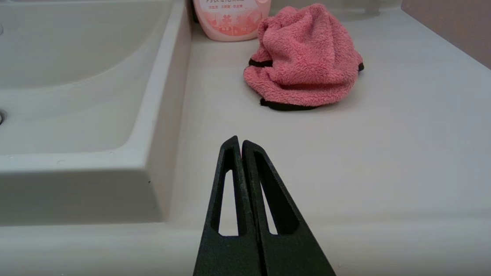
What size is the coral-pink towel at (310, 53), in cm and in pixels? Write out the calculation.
Physical span ≈ 12.1 cm
Edge pixels: (253, 90), (347, 31)
Span in pixels = √((347 − 253)² + (90 − 31)²) = 111 px
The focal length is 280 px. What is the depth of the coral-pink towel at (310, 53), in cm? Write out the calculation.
Distance from the camera = focal length × physical span / span in pixels = 280 × 12.1 / 111 = 30.5 cm
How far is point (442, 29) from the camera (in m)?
0.479
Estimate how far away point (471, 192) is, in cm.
22.2
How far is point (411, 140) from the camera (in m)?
0.265
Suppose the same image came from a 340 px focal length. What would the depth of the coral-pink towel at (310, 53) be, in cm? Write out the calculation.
Distance from the camera = focal length × physical span / span in pixels = 340 × 12.1 / 111 = 37.1 cm
